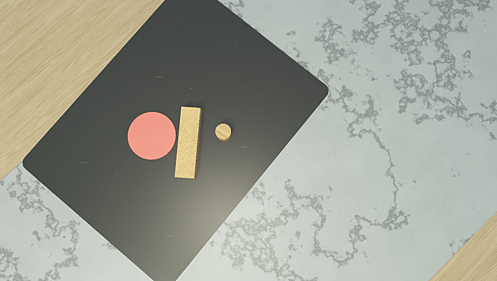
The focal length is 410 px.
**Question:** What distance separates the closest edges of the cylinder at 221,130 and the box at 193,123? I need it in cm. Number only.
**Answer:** 3.0

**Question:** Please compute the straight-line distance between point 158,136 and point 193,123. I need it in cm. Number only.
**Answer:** 7.1

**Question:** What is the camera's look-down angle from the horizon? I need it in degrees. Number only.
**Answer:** 83

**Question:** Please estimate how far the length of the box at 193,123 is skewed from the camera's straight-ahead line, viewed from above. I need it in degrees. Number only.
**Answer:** 6

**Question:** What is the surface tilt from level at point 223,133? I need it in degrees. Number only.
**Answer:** 0

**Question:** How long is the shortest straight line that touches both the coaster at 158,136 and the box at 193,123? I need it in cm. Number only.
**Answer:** 0.9

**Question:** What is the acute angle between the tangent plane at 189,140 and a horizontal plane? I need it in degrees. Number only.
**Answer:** 0

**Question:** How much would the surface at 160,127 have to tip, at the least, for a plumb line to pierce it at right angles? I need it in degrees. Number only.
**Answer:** 0

